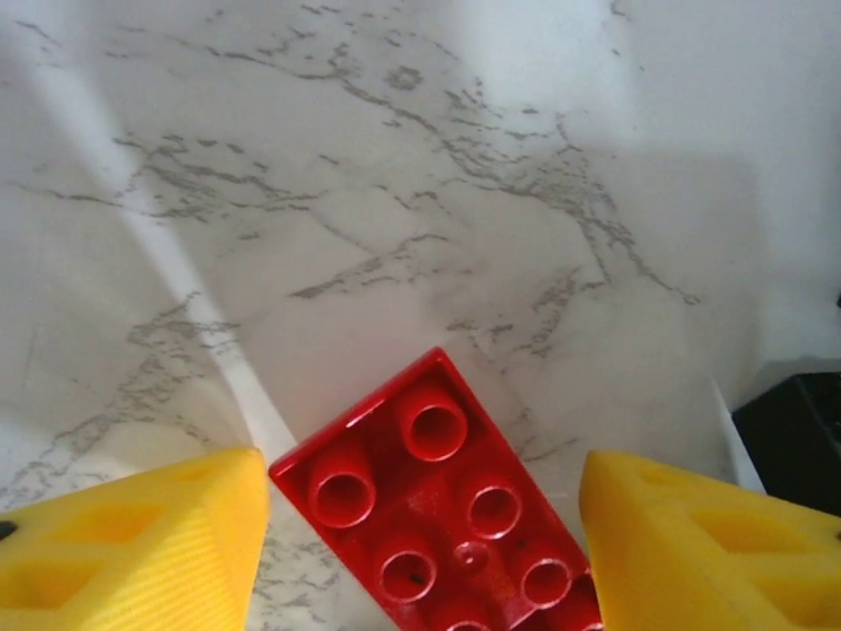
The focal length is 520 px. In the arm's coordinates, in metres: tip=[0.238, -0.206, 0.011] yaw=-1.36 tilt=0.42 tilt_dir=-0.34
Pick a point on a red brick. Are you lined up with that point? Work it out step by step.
Red brick: at (434, 518)
Spot straight below the gripper: (423, 473)
Offset right in the picture ~ -0.002 m
Offset up in the picture ~ 0.001 m
Picture right, in the arm's axes = (cos(yaw), sin(yaw)) = (cos(-1.36), sin(-1.36)) = (0.209, -0.978)
Picture up, in the arm's axes = (-sin(yaw), cos(yaw)) = (0.978, 0.209)
Move = offset right * picture right + offset up * picture up = -0.002 * (0.209, -0.978) + 0.001 * (0.978, 0.209) = (0.001, 0.002) m
Target = tip + move = (0.238, -0.206) + (0.001, 0.002) = (0.239, -0.204) m
Length of the move = sqrt(0.001**2 + 0.002**2) = 0.002 m
Lined up (within 0.02 m)? 0.002 < 0.02, so yes
